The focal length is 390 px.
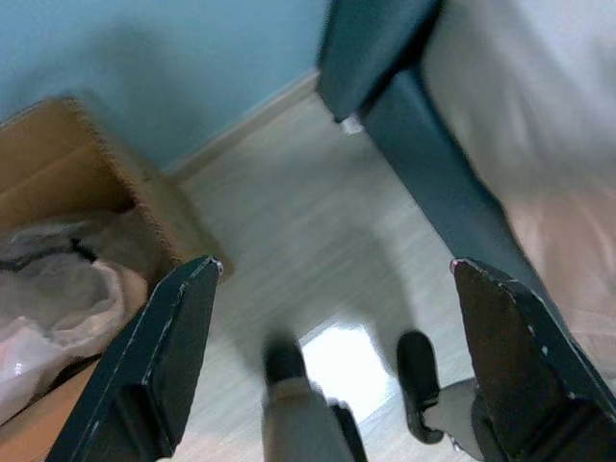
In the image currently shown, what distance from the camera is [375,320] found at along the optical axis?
71.3 cm

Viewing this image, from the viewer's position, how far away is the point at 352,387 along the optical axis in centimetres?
69.6

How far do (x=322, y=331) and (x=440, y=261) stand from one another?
0.843 feet

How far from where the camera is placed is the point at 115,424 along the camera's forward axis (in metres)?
0.063

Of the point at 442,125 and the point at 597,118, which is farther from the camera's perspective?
the point at 442,125

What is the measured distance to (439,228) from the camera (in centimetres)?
72.1

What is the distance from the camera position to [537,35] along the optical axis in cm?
33.8

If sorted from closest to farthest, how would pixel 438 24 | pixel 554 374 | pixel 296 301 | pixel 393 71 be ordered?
pixel 554 374 < pixel 438 24 < pixel 393 71 < pixel 296 301

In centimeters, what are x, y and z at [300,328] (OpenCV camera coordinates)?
(-1.9, 17.5, 69.6)

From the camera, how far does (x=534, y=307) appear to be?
0.079 meters

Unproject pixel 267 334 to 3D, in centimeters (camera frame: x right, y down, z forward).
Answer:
(-7.8, 18.3, 68.8)

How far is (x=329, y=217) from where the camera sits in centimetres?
72.4

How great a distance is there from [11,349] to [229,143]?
460 mm

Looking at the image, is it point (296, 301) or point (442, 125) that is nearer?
point (442, 125)

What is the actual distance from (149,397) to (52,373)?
0.353 metres

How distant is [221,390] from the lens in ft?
2.186

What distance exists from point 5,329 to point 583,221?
53.6 centimetres
